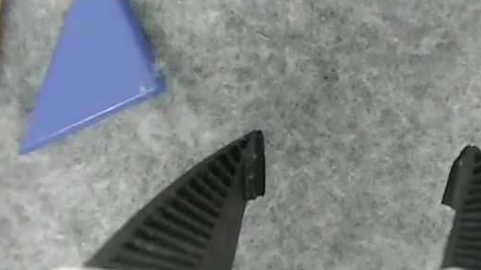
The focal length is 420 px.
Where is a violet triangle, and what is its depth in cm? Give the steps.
Pixel: (93, 65)
Edge pixels: (55, 49), (162, 88)
Size in the image = √((162 - 55)² + (88 - 49)²) = 114 px
Real size ≈ 3.6 cm
Distance = focal length · real size / size in the image = 420 · 3.6 / 114 = 13.3 cm
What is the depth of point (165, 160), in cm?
14.5
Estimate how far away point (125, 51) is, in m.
0.136
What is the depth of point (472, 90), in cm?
14.9
